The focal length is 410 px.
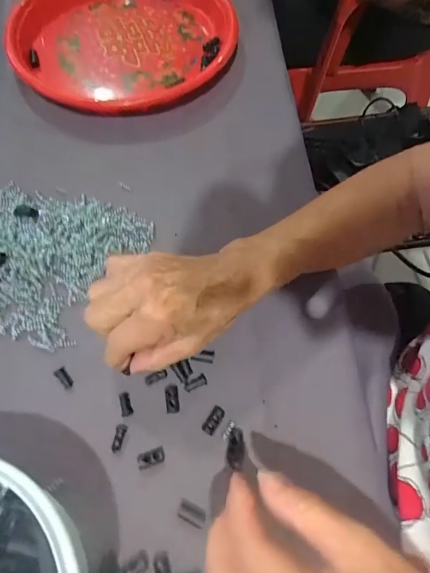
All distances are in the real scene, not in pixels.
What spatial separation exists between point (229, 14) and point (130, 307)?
0.37 meters

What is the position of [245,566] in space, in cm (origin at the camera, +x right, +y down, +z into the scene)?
(1.4, 13.4, 20.2)

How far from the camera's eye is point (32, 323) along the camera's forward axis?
32.8 cm

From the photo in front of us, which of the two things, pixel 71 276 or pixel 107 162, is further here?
pixel 107 162

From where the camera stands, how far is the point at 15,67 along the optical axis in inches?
16.41

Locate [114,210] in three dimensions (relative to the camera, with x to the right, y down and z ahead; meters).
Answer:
(-0.091, -0.069, 0.370)

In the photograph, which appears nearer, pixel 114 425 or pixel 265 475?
pixel 265 475

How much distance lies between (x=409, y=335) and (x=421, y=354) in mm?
38

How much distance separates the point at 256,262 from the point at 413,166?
0.508ft

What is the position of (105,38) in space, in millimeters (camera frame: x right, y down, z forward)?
(-125, -283, 460)

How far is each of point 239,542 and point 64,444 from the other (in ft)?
0.49

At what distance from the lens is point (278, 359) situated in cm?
33.0

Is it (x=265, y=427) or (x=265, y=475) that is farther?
(x=265, y=427)

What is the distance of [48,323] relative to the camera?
0.33 metres

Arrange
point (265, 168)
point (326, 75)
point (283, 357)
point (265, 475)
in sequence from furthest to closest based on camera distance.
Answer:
point (326, 75) > point (265, 168) > point (283, 357) > point (265, 475)

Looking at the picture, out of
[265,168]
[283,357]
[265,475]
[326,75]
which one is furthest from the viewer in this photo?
[326,75]

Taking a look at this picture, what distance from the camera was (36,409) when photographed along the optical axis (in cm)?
30.3

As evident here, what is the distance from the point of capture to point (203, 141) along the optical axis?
0.42 meters

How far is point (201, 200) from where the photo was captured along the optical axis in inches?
16.20

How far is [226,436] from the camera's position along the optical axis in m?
0.30

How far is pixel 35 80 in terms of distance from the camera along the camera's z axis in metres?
0.42

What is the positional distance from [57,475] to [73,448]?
0.02 metres
